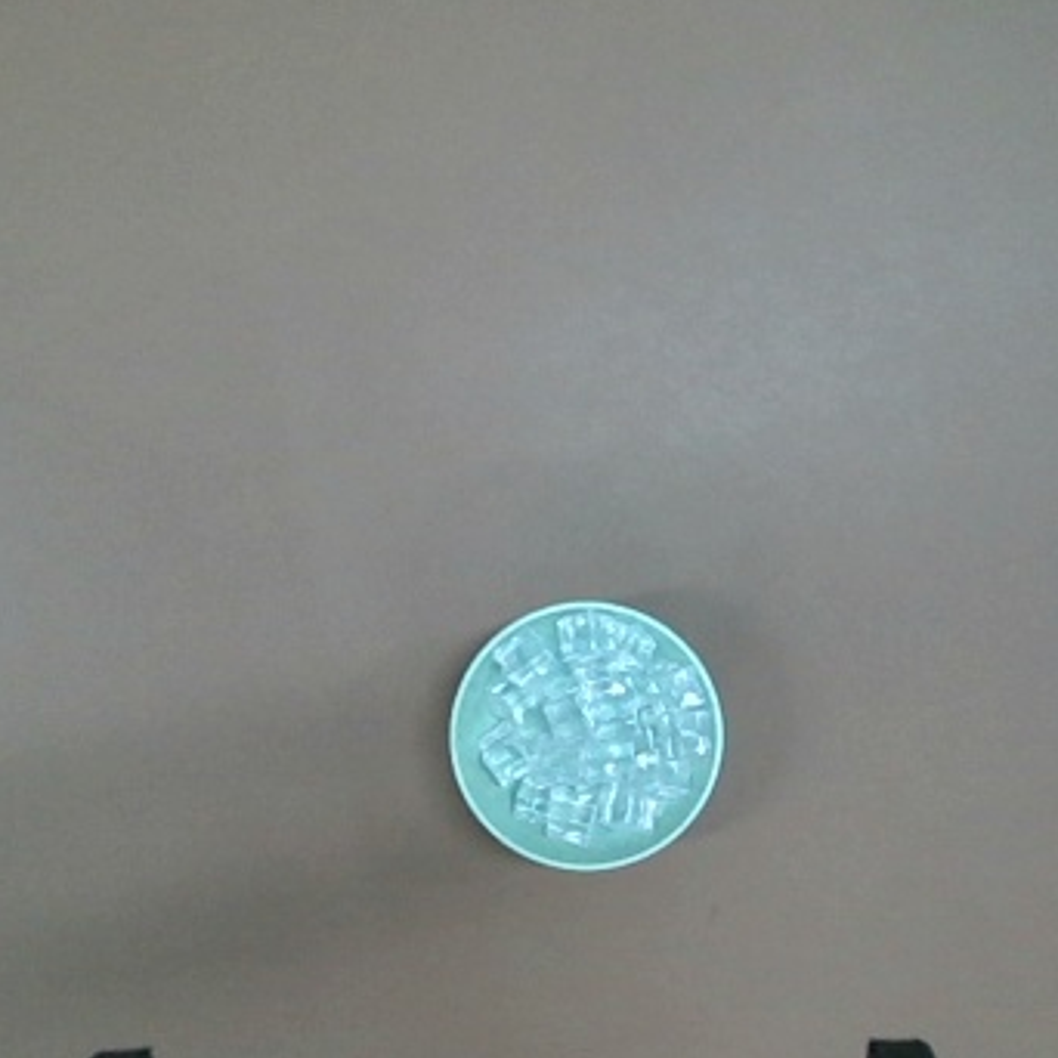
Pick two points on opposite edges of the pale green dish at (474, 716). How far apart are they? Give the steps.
Real size ~ 13.4 cm
Opposite edges: (526, 616), (645, 854)
Size in the image = sqrt((645 - 526)**2 + (854 - 616)**2) = 266 px
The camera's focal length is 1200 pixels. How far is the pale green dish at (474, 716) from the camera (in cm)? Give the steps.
Distance from the camera = focal length * real size / size in the image = 1200 * 13.4 / 266 = 60.5 cm
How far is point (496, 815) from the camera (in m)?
0.601
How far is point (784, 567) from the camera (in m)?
0.633
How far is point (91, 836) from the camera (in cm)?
64.6
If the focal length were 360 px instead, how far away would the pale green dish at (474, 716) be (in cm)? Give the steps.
Distance from the camera = focal length * real size / size in the image = 360 * 13.4 / 266 = 18.1 cm
